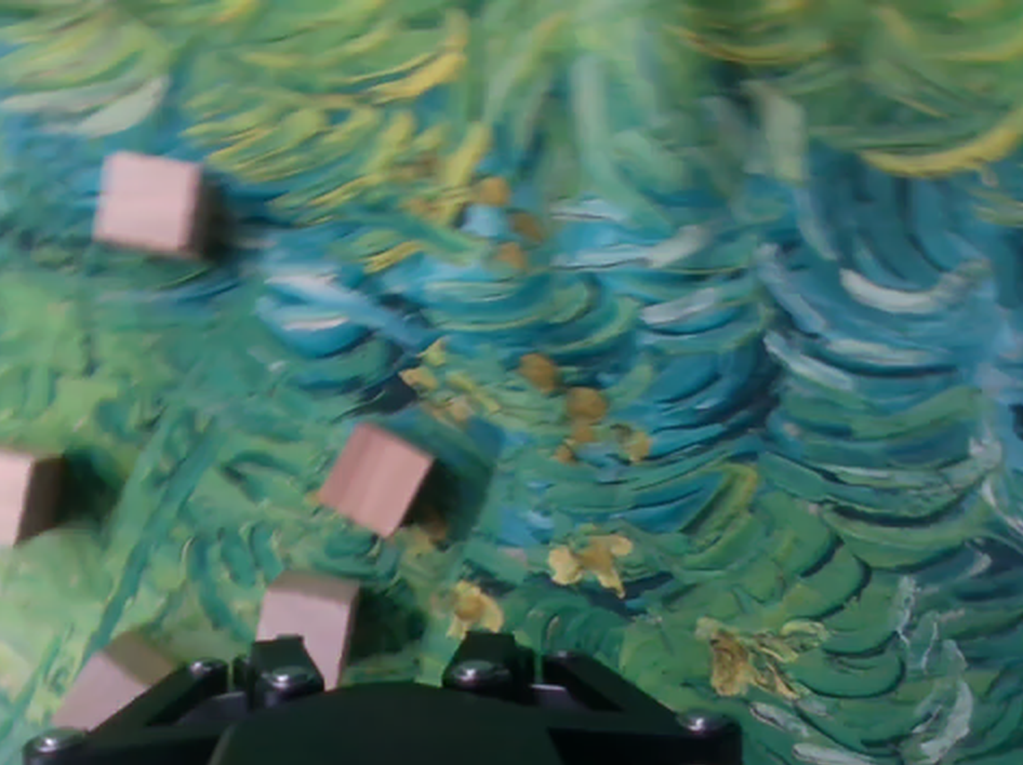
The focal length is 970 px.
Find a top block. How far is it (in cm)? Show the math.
Location: (150, 208)
Edge pixels: (101, 196), (203, 212)
Apparent size = √((203 - 101)² + (212 - 196)²) = 103 px
Real size ≈ 3.4 cm
Distance = focal length · real size / apparent size = 970 · 3.4 / 103 = 32.0 cm
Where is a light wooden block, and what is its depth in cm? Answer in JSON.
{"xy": [1, 482], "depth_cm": 32.6}
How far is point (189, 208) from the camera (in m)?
0.33
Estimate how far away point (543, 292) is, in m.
0.34
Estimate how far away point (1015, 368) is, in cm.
33.1
